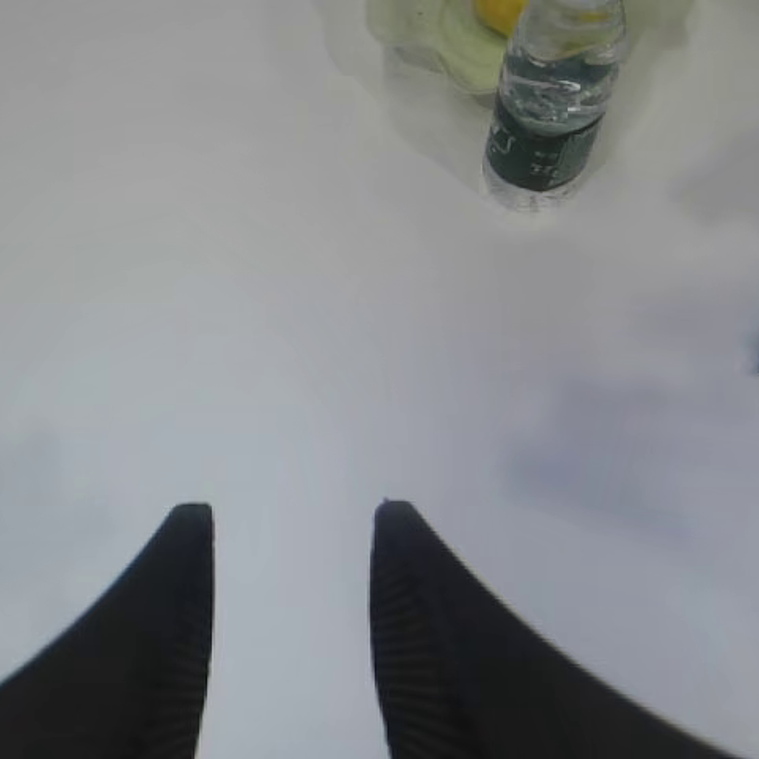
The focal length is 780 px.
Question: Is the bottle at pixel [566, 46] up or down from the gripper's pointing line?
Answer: up

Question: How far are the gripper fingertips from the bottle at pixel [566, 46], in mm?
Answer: 350

